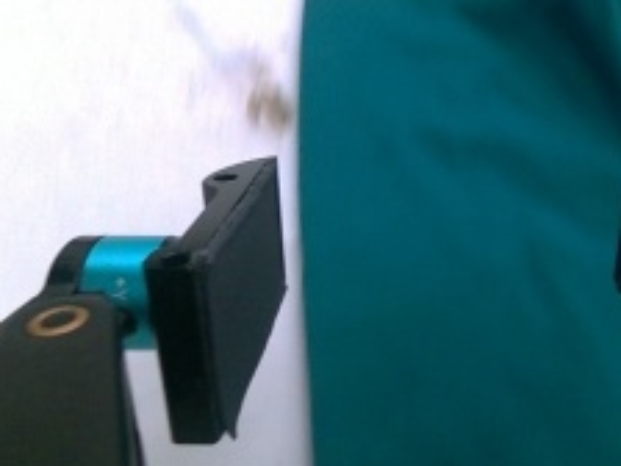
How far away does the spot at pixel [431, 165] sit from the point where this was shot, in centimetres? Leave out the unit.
16.7

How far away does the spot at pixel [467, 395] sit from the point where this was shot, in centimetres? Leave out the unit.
13.1

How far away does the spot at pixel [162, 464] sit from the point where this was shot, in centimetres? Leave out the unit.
12.7

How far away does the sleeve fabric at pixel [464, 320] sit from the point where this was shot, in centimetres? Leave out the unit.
14.1

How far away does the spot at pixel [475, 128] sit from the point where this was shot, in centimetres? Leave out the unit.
17.4

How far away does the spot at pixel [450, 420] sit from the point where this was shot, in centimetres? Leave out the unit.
12.9

